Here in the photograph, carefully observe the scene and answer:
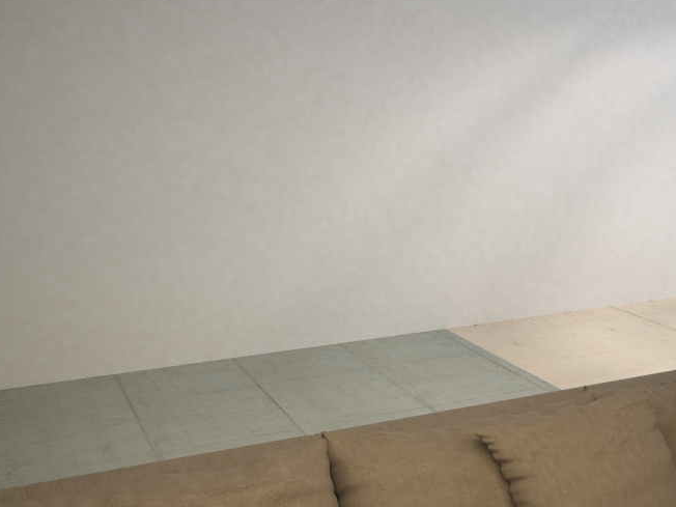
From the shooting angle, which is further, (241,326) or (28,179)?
(241,326)

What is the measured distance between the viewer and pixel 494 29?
16.4 ft

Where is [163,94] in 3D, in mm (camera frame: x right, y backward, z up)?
(-841, -4407, 765)

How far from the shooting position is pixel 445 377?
4392 mm

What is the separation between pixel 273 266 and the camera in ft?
15.6

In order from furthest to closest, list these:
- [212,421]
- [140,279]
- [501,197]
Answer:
[501,197] > [140,279] > [212,421]

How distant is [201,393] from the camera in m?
4.26

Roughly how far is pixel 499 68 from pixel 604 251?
1342 millimetres

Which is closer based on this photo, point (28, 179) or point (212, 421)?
point (212, 421)

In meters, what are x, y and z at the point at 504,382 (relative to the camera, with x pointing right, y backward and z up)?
(0.78, -4.32, -0.60)

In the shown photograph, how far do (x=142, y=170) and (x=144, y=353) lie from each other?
90 centimetres

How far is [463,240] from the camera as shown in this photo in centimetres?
516

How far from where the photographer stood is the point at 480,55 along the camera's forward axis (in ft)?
16.4

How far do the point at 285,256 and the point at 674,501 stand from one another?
303 cm

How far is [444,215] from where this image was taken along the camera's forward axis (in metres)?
5.09

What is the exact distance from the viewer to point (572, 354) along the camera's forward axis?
15.4ft

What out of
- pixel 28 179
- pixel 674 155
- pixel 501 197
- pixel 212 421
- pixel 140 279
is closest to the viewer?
pixel 212 421

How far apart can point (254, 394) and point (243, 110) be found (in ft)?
4.58

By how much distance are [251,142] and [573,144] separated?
1.96 meters

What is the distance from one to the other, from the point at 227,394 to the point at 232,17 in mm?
1814

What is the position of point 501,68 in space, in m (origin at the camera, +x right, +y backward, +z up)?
(0.92, -5.06, 1.03)

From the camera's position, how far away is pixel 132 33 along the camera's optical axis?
4303 millimetres

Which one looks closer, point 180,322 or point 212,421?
point 212,421
